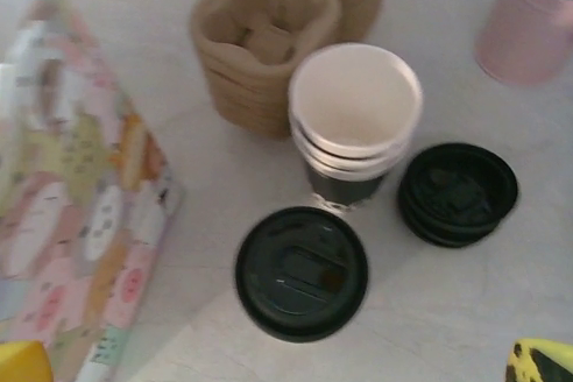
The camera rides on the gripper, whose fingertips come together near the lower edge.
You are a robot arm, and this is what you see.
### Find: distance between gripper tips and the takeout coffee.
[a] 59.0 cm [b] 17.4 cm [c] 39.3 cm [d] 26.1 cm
[d]

